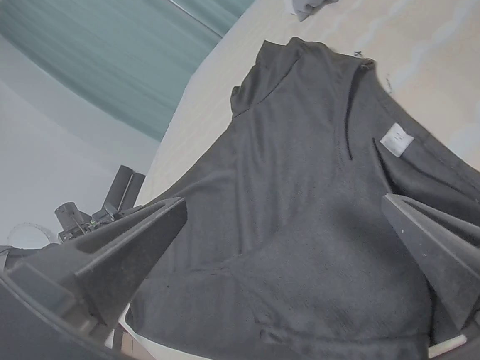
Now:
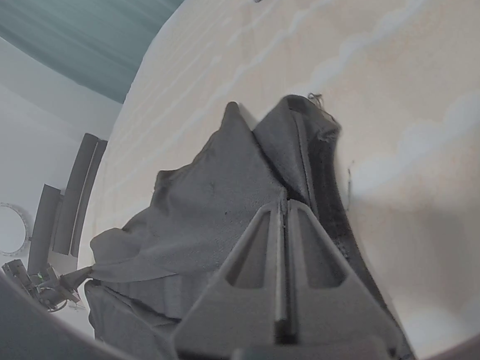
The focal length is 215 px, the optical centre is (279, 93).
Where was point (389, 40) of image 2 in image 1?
[397, 15]
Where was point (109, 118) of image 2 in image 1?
[145, 151]
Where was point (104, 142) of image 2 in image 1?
[138, 173]
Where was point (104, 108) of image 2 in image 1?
[139, 142]
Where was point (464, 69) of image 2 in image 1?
[438, 14]
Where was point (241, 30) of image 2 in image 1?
hidden
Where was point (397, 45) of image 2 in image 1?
[402, 15]
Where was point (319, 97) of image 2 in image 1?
[360, 52]
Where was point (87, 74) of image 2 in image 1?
[123, 110]
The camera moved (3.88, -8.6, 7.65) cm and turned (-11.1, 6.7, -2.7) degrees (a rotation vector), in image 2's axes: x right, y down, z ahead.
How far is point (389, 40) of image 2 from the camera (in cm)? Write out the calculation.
Match in image 1: (397, 15)
Lens distortion: too large to triangulate
Depth ≈ 12.6 cm
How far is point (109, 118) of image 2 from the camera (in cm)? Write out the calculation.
Match in image 1: (145, 151)
Lens distortion: too large to triangulate
Depth ≈ 209.5 cm
